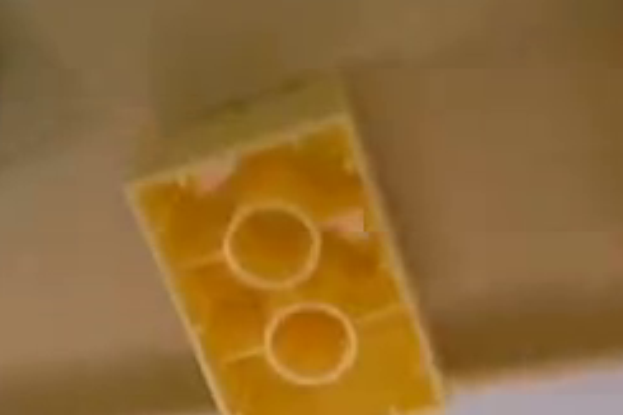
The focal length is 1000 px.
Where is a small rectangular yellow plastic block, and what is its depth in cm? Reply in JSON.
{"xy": [288, 283], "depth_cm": 13.9}
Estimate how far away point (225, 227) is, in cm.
13.8
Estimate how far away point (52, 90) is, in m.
0.156
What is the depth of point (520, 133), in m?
0.151
